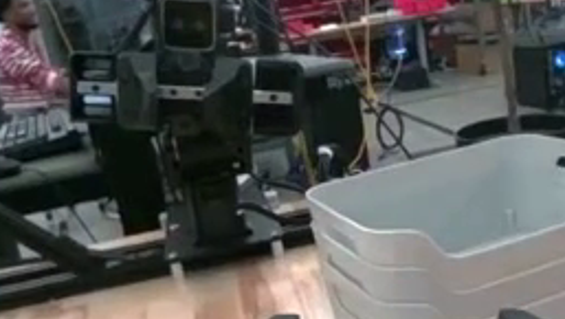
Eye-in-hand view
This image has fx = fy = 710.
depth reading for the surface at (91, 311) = 28.1 inches
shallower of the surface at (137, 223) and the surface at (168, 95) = the surface at (168, 95)
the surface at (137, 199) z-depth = 43.9 inches
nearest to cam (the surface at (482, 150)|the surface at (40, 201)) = the surface at (482, 150)
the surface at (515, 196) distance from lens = 21.8 inches
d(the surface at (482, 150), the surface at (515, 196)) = 1.8 inches
